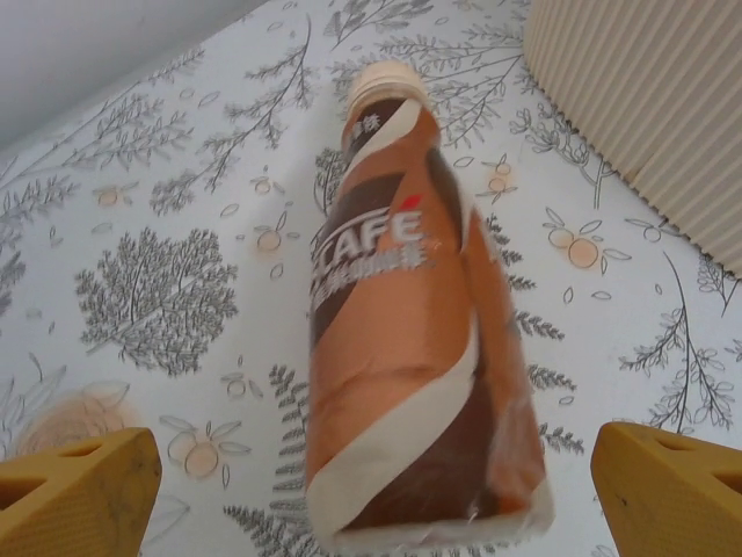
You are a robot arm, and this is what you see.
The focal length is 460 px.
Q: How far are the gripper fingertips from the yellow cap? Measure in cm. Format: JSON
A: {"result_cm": 14.0}
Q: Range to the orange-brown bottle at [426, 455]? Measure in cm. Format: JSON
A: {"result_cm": 8.9}
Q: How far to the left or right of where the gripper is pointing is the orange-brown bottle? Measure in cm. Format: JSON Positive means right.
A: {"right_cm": 1.0}
